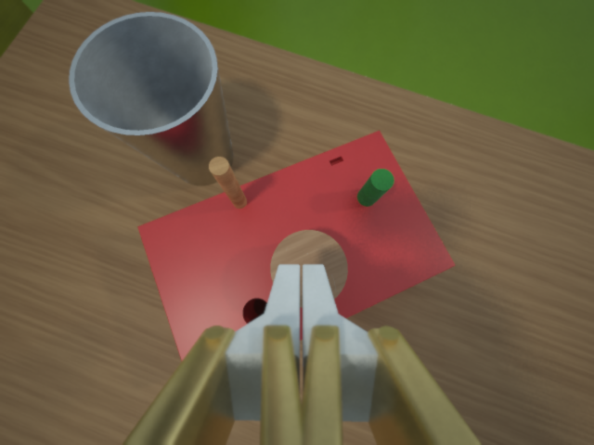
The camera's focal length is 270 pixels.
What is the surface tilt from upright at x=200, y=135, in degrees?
7°

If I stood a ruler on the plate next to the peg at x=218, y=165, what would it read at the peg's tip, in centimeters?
6 cm

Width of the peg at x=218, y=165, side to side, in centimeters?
1 cm

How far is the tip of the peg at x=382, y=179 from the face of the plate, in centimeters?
4 cm

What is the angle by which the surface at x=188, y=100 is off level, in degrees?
83°

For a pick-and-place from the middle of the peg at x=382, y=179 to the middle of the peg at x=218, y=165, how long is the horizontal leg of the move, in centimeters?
9 cm

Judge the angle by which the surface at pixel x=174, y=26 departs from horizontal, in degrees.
83°

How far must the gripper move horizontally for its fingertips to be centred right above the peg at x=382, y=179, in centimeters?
9 cm

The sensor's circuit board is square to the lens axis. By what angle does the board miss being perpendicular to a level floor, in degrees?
77°

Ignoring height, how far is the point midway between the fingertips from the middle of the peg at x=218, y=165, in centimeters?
7 cm

